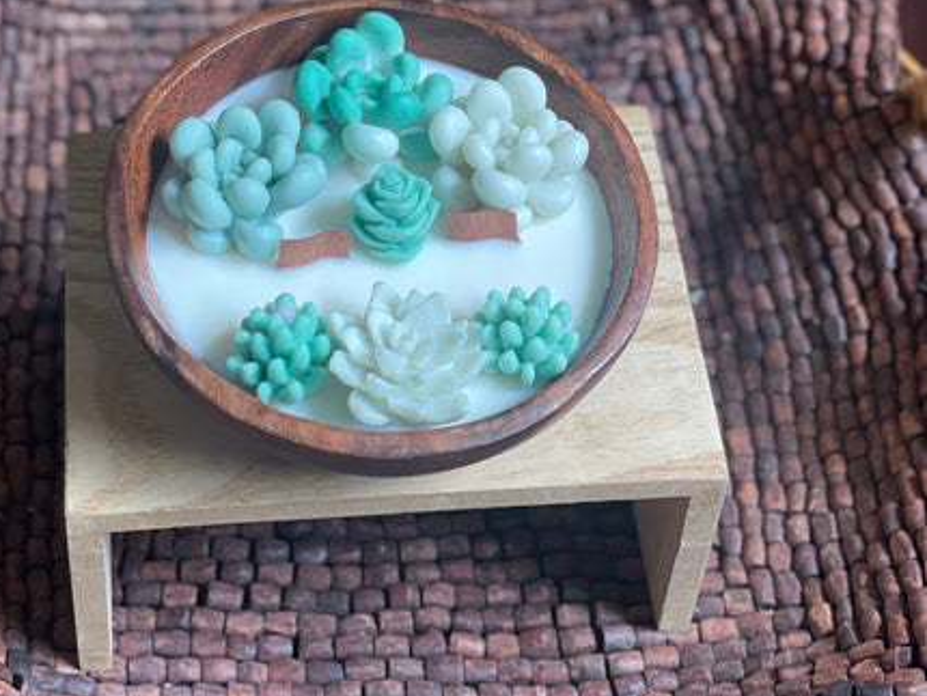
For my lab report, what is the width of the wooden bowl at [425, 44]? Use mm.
Best guess: 156 millimetres.
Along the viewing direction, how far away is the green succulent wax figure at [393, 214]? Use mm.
861 millimetres, roughly.
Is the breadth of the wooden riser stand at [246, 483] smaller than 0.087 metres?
No.
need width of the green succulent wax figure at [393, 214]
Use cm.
3 centimetres
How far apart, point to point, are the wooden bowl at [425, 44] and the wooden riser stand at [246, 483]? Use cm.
The distance is about 14 centimetres.
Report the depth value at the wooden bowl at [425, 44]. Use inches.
It's 36 inches away.
